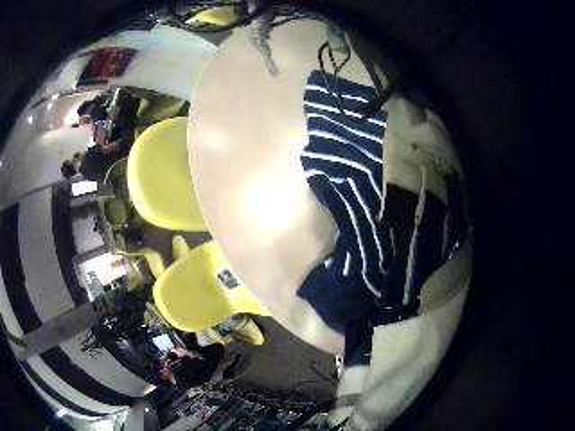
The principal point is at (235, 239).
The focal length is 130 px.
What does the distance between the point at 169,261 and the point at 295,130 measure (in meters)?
2.529

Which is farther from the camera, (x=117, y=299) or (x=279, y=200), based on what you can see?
(x=117, y=299)

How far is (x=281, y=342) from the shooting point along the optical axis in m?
1.324

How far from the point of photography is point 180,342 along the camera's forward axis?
3.613 feet

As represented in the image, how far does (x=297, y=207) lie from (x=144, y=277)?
11.138ft

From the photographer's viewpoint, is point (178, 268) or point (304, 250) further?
point (178, 268)

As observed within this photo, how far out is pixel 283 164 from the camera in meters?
0.172

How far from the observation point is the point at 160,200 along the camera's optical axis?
38.1cm

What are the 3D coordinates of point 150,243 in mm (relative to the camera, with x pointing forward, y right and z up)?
(2658, -1833, -96)

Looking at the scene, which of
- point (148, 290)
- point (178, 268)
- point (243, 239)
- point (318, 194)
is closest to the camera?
point (318, 194)

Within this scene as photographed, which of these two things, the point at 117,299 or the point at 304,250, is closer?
the point at 304,250

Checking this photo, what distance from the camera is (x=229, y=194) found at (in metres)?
0.239

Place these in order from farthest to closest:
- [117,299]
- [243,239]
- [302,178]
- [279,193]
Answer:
[117,299]
[243,239]
[279,193]
[302,178]

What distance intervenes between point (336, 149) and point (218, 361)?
1.488m

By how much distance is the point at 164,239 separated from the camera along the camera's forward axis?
7.073 feet

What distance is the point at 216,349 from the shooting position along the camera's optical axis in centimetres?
106.4

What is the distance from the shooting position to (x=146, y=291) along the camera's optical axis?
2.899 metres

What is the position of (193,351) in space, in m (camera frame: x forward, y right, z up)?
(1.036, -0.396, -1.094)

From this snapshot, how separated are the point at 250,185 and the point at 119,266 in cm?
639.9

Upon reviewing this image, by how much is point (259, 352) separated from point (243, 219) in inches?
88.67

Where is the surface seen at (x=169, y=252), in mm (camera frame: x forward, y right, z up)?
(2162, -1093, -228)

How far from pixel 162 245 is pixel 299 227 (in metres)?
2.499

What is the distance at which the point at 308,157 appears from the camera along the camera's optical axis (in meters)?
0.129
